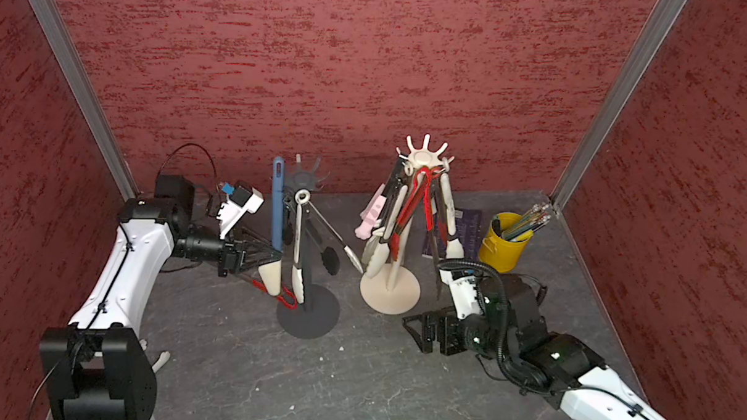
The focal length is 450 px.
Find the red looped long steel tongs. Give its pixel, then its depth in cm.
(431, 175), 71.8 cm
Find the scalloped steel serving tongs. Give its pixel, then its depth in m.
(377, 248), 0.822 m
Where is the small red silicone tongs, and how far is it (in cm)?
(426, 172), 70.4 cm
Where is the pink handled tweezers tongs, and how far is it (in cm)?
(370, 218), 80.0 cm
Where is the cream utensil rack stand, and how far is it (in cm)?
(390, 290), 103.8 cm
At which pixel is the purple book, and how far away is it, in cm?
(469, 225), 116.0 cm
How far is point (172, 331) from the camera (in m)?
0.973
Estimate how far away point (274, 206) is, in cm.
71.2
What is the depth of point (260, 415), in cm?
86.3
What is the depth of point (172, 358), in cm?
93.1
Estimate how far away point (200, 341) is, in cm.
96.2
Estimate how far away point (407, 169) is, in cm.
72.8
